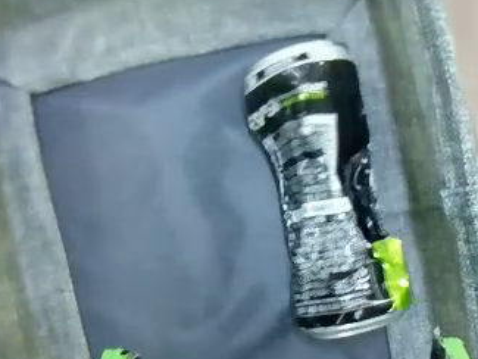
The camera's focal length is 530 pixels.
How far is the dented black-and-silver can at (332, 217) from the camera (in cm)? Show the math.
Actual size ≈ 12.9 cm
Edges: (292, 46), (359, 333)
Size in the image = √((359 − 292)² + (333 − 46)²) = 295 px
Distance from the camera = focal length × actual size / size in the image = 530 × 12.9 / 295 = 23.2 cm
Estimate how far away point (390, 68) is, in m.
0.26
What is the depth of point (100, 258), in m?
0.27
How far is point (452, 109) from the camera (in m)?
0.21
